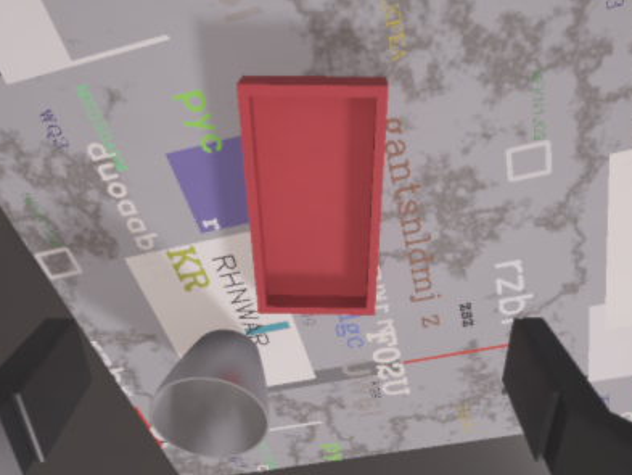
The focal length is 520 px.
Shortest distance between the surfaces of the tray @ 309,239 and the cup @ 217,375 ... 1.9 centimetres
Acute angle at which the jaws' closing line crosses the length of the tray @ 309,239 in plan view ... 89 degrees
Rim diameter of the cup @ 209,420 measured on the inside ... 4.5 centimetres
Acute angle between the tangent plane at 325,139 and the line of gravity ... 90 degrees
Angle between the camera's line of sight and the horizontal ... 59 degrees
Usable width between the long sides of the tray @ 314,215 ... 4.0 centimetres
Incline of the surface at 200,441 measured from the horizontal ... 81 degrees
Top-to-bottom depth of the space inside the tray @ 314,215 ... 0.8 centimetres
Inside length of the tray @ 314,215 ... 8.4 centimetres
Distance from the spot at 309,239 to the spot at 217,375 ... 6.2 centimetres
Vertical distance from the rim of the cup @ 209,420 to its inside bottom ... 3.4 centimetres
